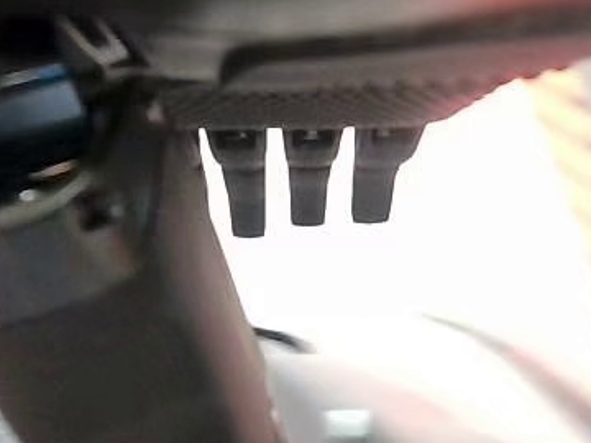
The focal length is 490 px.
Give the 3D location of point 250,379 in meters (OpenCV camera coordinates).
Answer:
(-0.007, 0.025, 0.077)

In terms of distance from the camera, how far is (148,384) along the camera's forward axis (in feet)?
0.204

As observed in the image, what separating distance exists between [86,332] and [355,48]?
0.044m

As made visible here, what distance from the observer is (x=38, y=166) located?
0.184 feet

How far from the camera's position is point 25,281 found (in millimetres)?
52

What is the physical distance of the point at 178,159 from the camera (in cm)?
6.4

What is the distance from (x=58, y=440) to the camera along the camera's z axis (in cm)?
6.2

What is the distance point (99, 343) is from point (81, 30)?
3.5 centimetres

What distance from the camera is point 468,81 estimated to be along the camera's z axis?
6.4cm

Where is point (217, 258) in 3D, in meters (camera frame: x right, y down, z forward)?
(-0.011, 0.005, 0.072)

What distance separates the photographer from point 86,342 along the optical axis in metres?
0.057

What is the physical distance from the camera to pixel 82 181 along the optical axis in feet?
0.169

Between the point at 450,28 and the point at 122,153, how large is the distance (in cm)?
3.8

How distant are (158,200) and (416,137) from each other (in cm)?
8.1

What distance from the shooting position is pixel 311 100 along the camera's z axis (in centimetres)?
6.7

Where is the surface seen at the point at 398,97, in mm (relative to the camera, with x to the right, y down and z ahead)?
(13, -16, 68)
